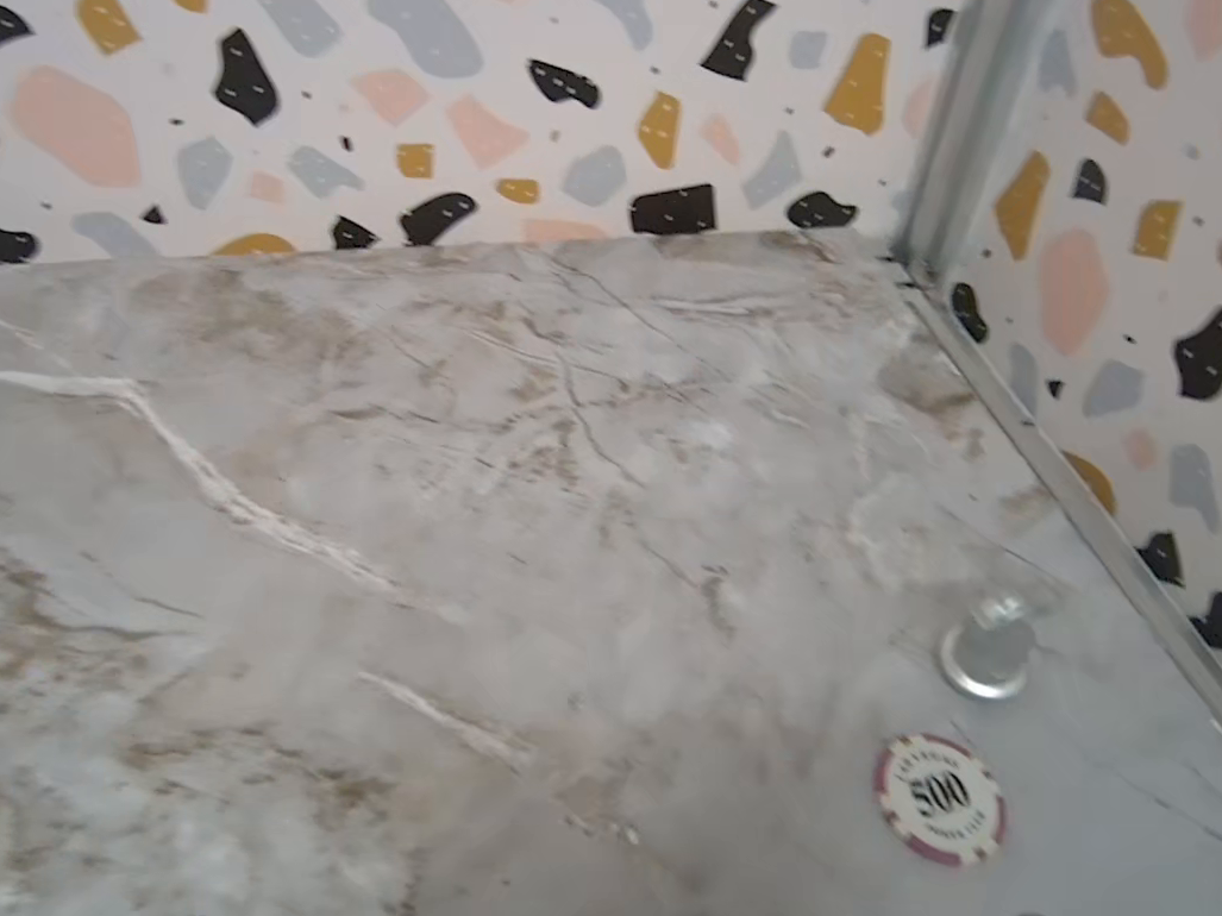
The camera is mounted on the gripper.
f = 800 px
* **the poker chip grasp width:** 4.2 cm
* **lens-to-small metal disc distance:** 26.3 cm
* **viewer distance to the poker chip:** 25.3 cm
